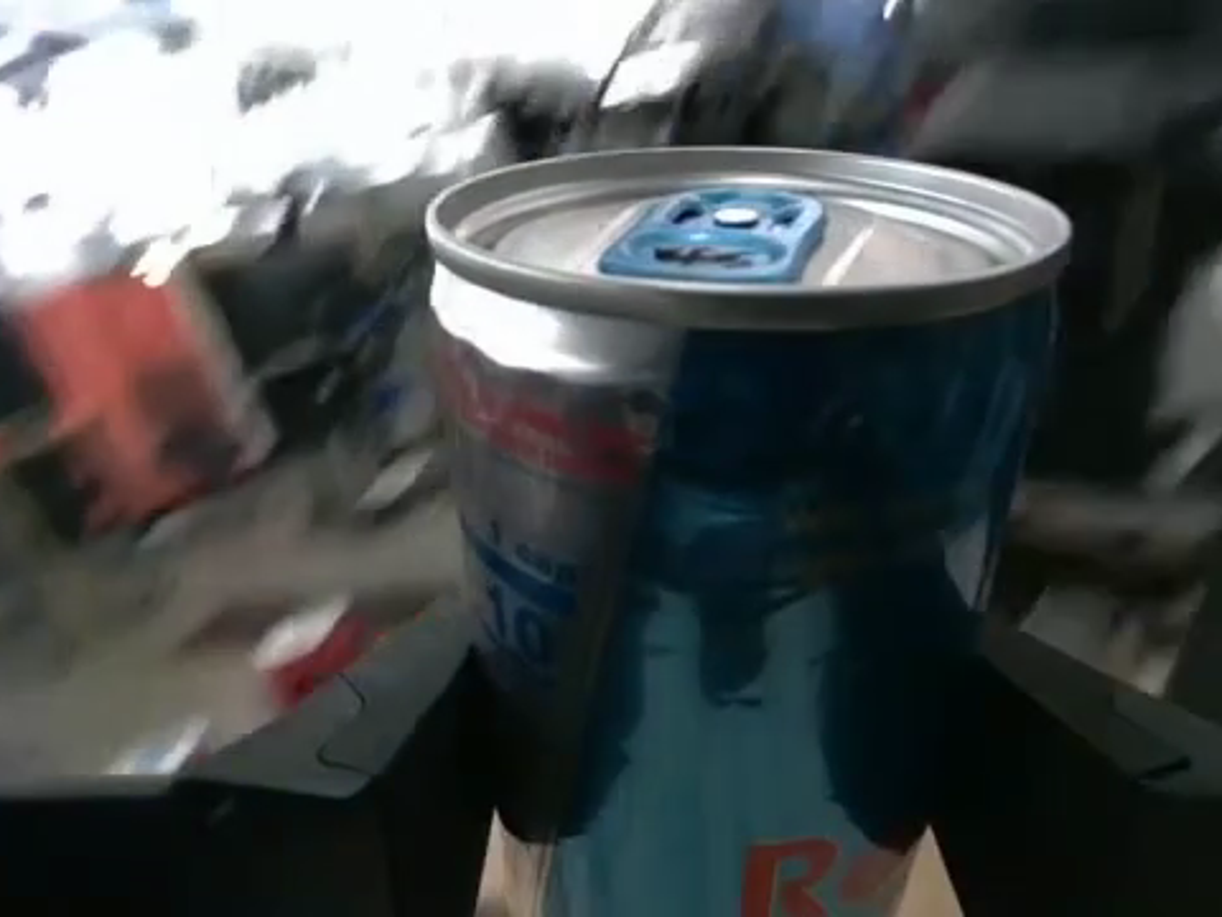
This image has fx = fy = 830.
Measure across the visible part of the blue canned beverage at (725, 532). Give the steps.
Actual size ≈ 4.8 cm
Opposite edges: (464, 532), (999, 532)
Apparent size = 999 - 464 = 535 px
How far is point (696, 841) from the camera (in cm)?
7.6
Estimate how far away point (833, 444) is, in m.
0.06
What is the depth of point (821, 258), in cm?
7.4
